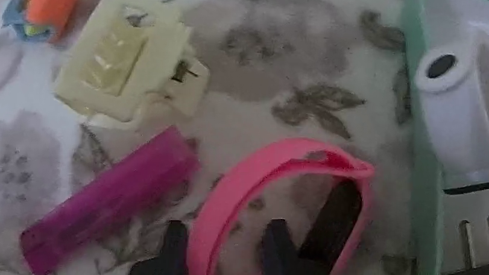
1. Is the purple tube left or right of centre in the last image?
left
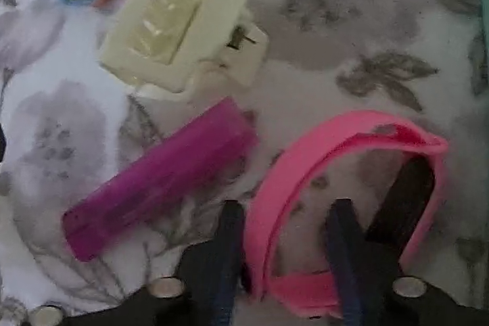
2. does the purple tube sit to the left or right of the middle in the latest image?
left
